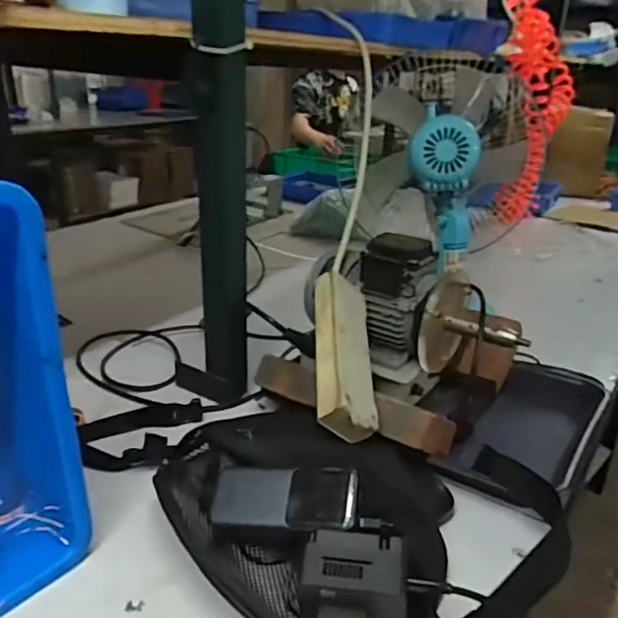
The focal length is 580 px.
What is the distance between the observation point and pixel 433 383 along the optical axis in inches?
30.52

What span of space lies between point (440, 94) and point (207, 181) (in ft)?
1.619

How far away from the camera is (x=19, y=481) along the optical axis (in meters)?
0.506

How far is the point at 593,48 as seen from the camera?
74.47 inches

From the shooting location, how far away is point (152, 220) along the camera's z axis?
142.0 cm

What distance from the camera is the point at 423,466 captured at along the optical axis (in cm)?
59.3

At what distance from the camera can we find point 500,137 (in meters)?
1.527

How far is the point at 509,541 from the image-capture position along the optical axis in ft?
1.749

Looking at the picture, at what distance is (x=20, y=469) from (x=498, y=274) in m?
1.066

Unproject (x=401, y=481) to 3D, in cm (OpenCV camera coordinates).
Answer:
(8.4, 15.7, 53.2)

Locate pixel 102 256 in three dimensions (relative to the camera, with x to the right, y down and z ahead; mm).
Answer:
(-501, -128, 1416)

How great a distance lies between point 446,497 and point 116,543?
308 millimetres

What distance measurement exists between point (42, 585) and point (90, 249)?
3.465 feet

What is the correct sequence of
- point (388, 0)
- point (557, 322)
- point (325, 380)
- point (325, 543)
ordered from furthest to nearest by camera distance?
point (557, 322)
point (388, 0)
point (325, 380)
point (325, 543)

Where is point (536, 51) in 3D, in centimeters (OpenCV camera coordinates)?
(49.5, -55.9, 126.9)

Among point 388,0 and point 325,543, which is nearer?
point 325,543

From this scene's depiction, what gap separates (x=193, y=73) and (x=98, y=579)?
1.562ft

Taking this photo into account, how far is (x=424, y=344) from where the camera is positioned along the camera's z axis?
646 millimetres

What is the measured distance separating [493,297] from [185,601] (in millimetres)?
953

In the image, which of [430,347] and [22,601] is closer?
[22,601]

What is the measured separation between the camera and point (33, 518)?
0.493 meters

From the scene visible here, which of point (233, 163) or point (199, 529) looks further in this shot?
point (233, 163)

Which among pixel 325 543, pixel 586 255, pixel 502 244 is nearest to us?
pixel 325 543
